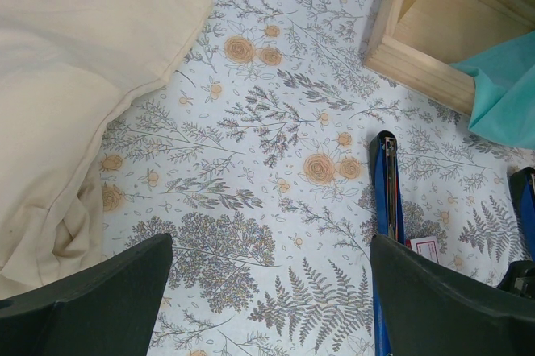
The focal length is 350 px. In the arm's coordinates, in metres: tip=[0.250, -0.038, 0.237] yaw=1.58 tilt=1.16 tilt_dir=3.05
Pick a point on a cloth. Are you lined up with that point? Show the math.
Cloth: at (45, 66)
Going straight down, the gripper lands at: (224, 273)
Error right in the image ≈ -0.161 m
Error up in the image ≈ 0.155 m
Image right, in the arm's axes = (cos(yaw), sin(yaw)) = (cos(1.58), sin(1.58)) = (-0.009, 1.000)
Image up, in the arm's axes = (-sin(yaw), cos(yaw)) = (-1.000, -0.009)
Move = error right · image right + error up · image up = -0.161 · (-0.009, 1.000) + 0.155 · (-1.000, -0.009) = (-0.154, -0.162) m
Target = tip + move = (0.250, -0.038) + (-0.154, -0.162) = (0.096, -0.200) m
Distance to move = √((-0.154)² + (-0.162)²) = 0.224 m
Lined up (within 0.02 m)? 0.224 ≥ 0.02, so no
